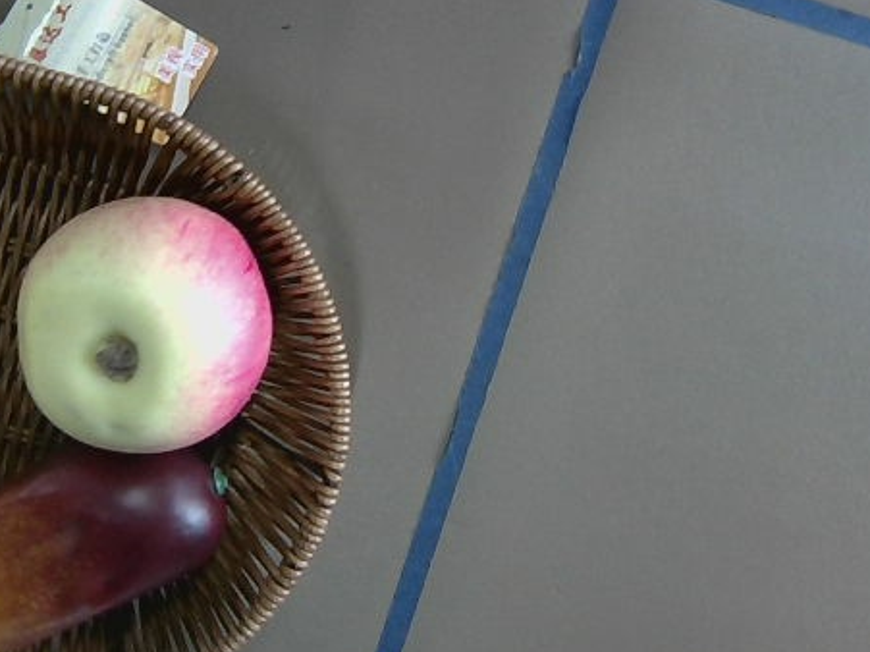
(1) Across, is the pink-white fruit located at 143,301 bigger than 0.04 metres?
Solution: yes
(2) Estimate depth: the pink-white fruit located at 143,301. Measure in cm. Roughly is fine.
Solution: 26 centimetres
